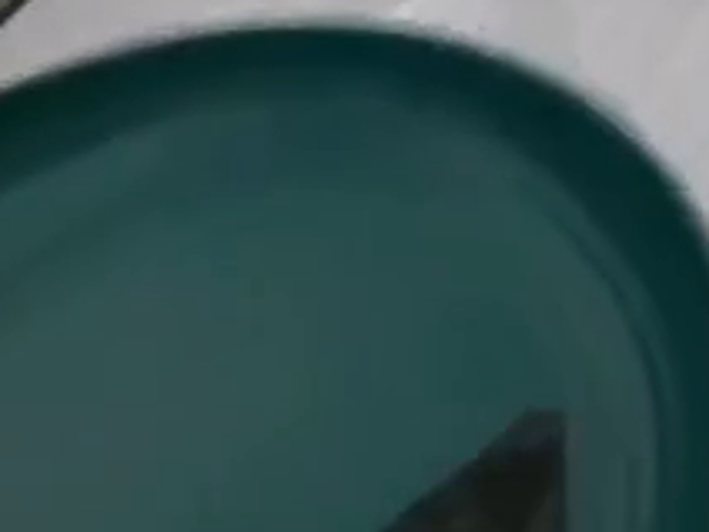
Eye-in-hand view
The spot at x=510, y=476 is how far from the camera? approximately 8.8 centimeters
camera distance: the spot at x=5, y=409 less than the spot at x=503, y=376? nope
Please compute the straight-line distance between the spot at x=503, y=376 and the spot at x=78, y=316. approximately 10.0 centimeters
